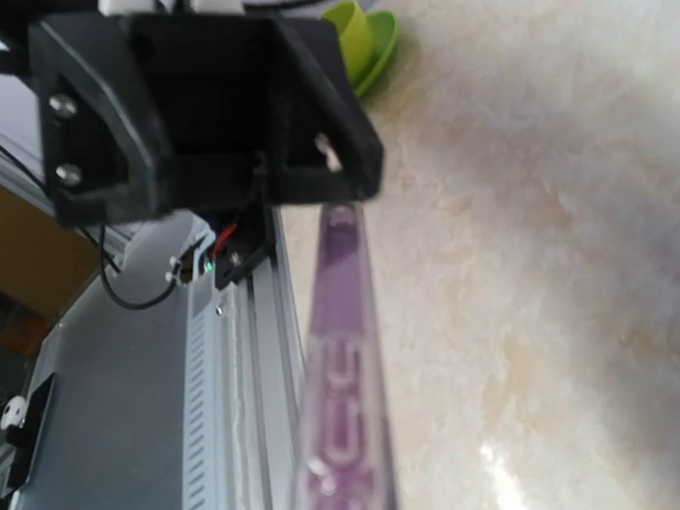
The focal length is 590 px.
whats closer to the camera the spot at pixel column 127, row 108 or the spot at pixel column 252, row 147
Out of the spot at pixel column 127, row 108 and the spot at pixel column 252, row 147, closest to the camera is the spot at pixel column 127, row 108.
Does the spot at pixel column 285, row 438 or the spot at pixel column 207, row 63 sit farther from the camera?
Ranking the spot at pixel column 285, row 438 and the spot at pixel column 207, row 63 by depth, the farther comes out as the spot at pixel column 285, row 438.
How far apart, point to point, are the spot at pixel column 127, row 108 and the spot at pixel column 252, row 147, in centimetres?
distance from the spot at pixel column 127, row 108 to the spot at pixel column 252, row 147 is roughly 8.5 centimeters
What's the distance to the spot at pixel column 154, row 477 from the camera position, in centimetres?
Looking through the camera, the spot at pixel column 154, row 477 is about 43.5 centimeters away.
